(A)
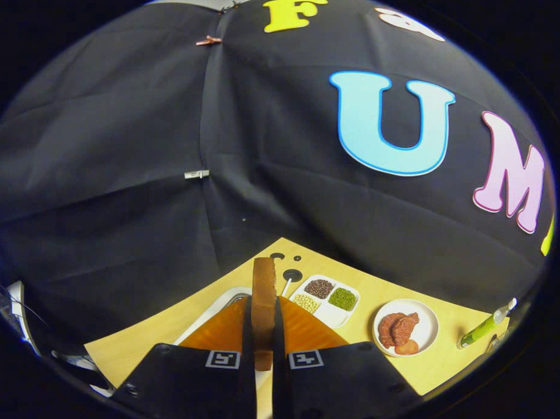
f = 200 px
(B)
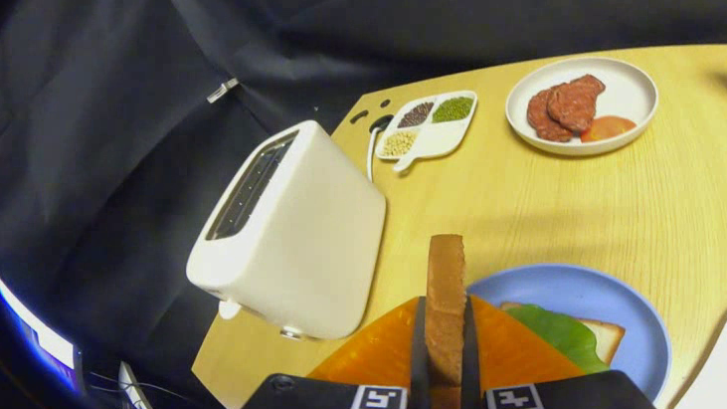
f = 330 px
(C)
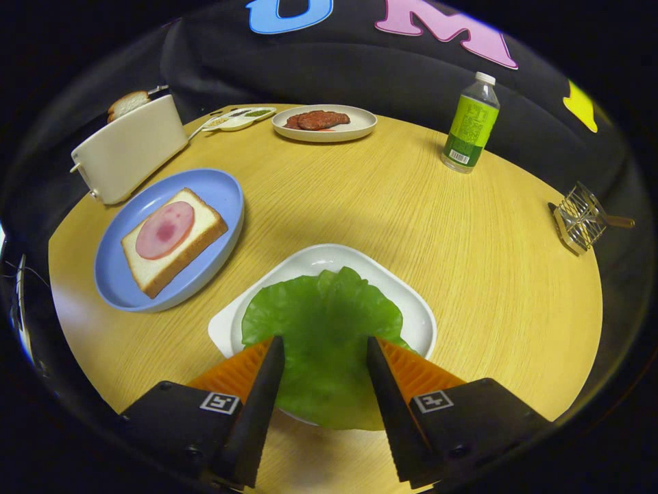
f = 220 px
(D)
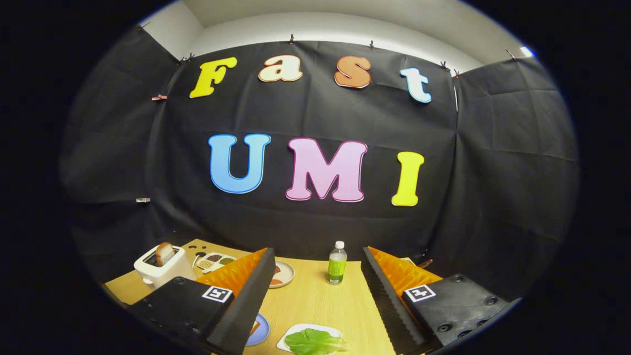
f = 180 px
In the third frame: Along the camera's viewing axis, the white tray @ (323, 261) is 19.6 centimeters out.
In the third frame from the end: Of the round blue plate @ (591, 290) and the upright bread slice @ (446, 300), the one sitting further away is the round blue plate.
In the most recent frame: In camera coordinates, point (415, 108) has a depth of 76.9 centimeters.
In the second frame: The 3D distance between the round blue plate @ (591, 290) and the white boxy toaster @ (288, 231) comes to 24.7 centimeters.
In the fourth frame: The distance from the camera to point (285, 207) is 78.4 centimeters.
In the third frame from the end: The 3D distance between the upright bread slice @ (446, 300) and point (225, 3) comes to 97.8 centimeters.
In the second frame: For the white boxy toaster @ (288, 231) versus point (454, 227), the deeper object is point (454, 227).
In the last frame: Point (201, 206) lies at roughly 79.6 centimeters from the camera.
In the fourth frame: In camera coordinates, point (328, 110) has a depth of 77.5 centimeters.
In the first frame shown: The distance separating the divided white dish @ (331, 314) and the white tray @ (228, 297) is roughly 25.5 centimeters.
